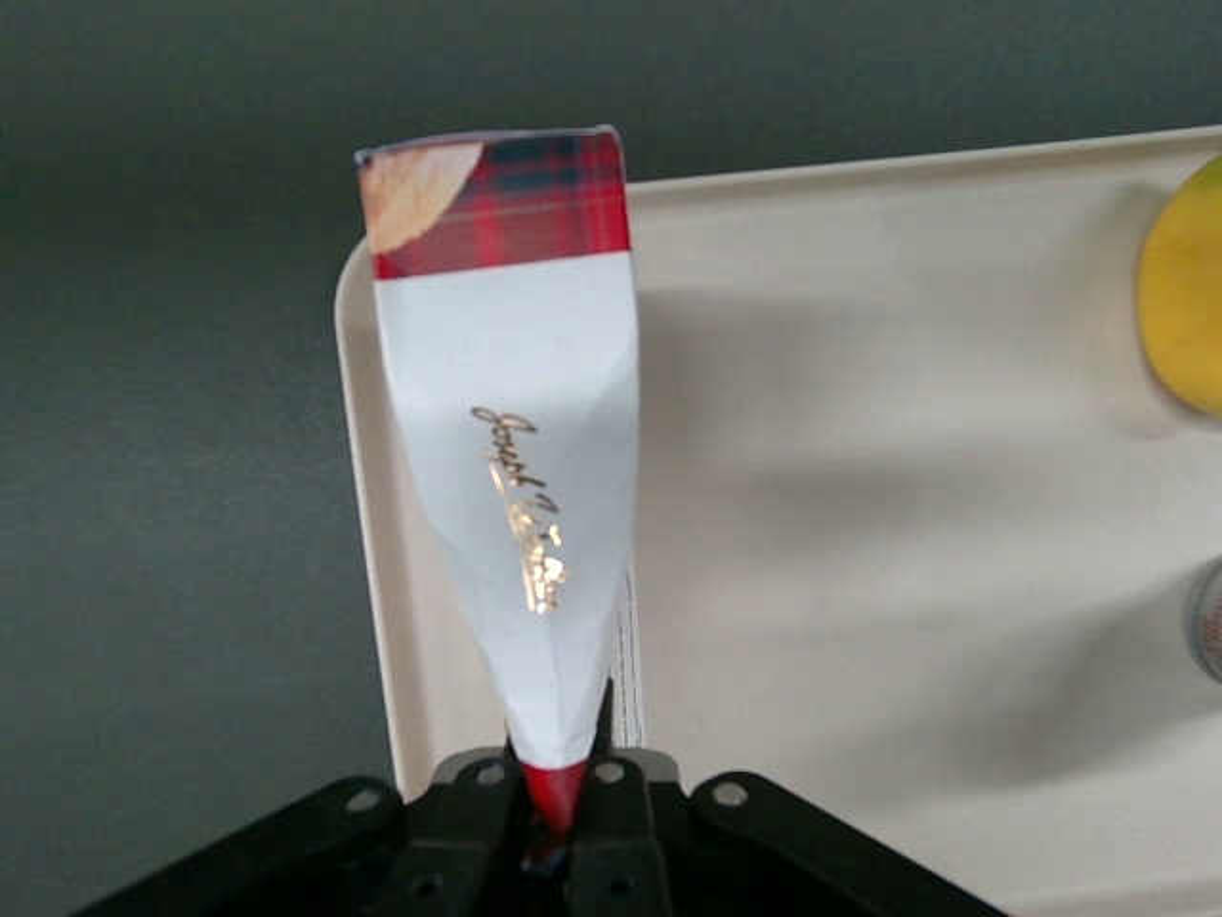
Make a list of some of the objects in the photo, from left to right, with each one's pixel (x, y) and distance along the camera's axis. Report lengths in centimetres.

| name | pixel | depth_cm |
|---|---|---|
| white tray | [925, 528] | 25.4 |
| yellow lemon | [1180, 262] | 23.2 |

